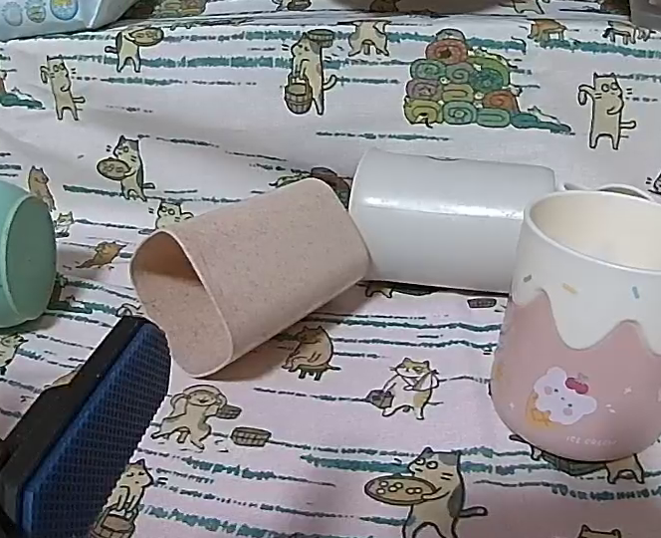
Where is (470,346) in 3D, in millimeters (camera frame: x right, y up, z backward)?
(71, -41, -312)

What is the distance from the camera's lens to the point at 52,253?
35.2 cm

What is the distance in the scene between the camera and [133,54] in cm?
39.8

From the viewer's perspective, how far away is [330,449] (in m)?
0.253

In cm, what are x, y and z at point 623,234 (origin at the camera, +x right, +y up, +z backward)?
(12.8, 1.2, -24.8)

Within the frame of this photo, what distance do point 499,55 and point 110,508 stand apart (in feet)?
1.099

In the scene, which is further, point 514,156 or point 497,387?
point 514,156

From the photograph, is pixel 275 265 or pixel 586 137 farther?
pixel 586 137

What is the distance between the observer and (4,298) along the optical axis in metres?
0.302

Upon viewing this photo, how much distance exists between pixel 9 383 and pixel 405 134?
28.5cm

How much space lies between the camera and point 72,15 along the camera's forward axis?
1.307ft

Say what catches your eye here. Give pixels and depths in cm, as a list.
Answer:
- white cup [447,215]: 32.3 cm
- beige cup [248,278]: 27.4 cm
- pink-and-white cup [608,328]: 19.4 cm

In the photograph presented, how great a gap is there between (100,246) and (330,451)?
0.265m

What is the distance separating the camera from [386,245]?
336 millimetres

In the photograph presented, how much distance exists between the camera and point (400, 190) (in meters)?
0.330

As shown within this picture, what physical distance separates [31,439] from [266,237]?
214 mm

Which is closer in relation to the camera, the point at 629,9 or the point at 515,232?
the point at 515,232

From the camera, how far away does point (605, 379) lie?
0.202 m
